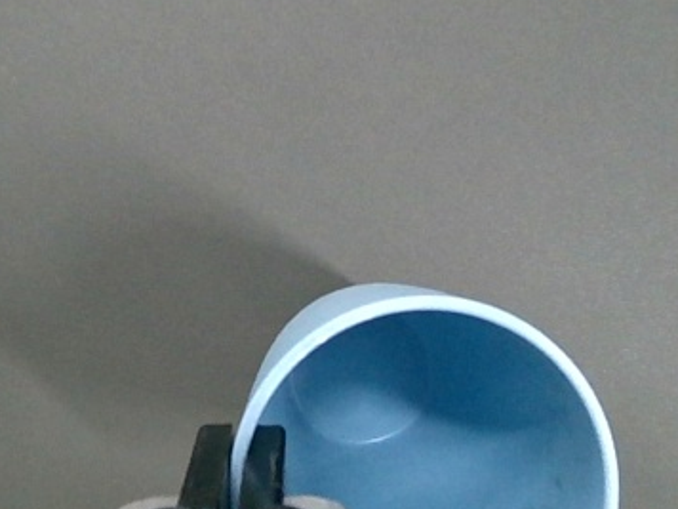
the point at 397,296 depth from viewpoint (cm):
15.8
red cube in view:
No
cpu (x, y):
Can't see any cpu
